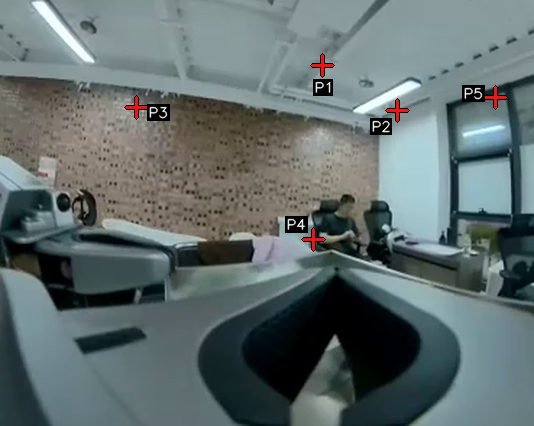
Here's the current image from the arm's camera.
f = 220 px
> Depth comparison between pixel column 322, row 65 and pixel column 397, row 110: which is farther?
pixel column 397, row 110
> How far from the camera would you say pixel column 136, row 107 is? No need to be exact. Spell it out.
three hundred twenty-five centimetres
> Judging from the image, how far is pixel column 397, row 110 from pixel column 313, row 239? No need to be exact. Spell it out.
two hundred seventy-nine centimetres
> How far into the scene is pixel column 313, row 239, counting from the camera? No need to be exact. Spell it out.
three hundred sixty-eight centimetres
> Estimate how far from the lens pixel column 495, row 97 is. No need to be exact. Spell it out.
one hundred fifty-seven centimetres
